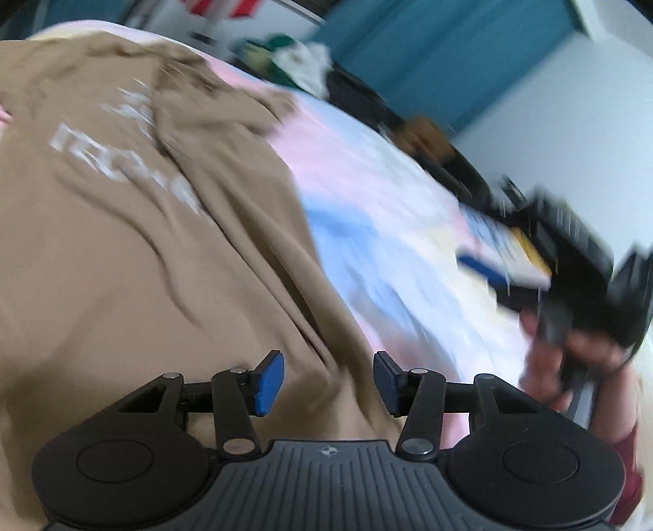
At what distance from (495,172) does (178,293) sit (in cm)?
212.4

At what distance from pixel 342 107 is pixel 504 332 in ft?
3.713

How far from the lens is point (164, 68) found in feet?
1.059

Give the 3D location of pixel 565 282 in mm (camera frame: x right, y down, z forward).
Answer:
(177, 2, 173)

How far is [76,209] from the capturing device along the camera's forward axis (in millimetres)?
158

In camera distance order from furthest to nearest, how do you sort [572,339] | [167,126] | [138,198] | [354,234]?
[354,234] > [167,126] > [138,198] > [572,339]

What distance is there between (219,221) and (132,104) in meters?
0.199

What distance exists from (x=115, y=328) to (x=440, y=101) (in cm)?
230.2

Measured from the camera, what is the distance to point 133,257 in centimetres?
17.3

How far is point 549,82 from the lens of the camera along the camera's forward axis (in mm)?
1376

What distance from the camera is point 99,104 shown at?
0.716ft

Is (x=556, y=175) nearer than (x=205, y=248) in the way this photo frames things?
No

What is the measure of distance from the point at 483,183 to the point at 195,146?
186.7cm

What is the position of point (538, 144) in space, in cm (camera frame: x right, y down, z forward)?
(137.7, -86.0, 146.9)

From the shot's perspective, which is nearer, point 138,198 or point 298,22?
point 138,198

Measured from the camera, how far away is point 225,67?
0.480 metres

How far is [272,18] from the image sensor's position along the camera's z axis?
47.82 inches

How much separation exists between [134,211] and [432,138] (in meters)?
1.992

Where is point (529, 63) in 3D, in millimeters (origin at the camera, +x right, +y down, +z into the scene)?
(1514, -1585, 1429)

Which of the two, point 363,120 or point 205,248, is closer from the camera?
point 205,248

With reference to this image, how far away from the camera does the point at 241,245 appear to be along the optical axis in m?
0.234

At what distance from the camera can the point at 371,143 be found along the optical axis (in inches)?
26.68

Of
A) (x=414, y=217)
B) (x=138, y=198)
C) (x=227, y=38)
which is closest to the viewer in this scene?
(x=138, y=198)
